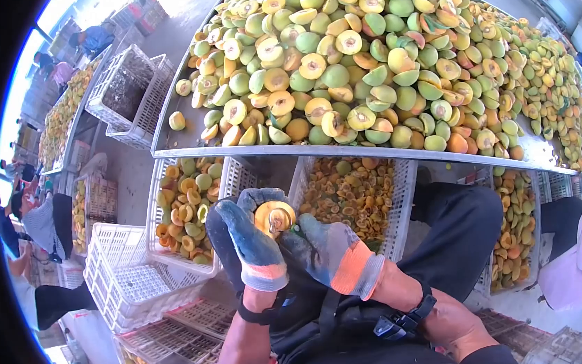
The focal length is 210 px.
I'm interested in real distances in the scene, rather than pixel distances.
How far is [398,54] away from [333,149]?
0.267 m

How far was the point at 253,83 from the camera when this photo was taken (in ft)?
1.529

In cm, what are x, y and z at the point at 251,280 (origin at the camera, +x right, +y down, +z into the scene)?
(-5.3, 12.3, 24.8)

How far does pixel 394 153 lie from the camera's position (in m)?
0.428

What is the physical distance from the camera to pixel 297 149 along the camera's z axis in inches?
18.55

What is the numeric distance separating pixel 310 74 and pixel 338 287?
42.0 centimetres

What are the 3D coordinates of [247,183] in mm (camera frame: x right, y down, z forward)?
(-177, 5, 854)

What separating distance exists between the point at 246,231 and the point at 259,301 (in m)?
0.102

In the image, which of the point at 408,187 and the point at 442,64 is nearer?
the point at 442,64

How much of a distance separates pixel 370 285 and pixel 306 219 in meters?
0.119

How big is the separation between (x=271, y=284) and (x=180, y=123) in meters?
0.551

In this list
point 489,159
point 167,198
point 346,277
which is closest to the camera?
point 346,277

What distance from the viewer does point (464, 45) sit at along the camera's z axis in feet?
1.163

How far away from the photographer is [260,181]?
941 millimetres

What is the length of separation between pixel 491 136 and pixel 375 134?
341 millimetres

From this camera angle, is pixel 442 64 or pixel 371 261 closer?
pixel 371 261

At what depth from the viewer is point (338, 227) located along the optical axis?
26.4cm

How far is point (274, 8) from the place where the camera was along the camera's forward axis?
0.407m

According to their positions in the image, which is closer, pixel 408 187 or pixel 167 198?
pixel 408 187

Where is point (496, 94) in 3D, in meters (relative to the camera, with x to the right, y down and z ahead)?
(0.582, -0.263, 0.358)

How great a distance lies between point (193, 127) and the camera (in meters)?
0.608

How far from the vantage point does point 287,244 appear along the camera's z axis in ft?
0.868

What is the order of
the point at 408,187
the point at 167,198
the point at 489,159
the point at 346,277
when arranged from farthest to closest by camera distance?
1. the point at 167,198
2. the point at 408,187
3. the point at 489,159
4. the point at 346,277
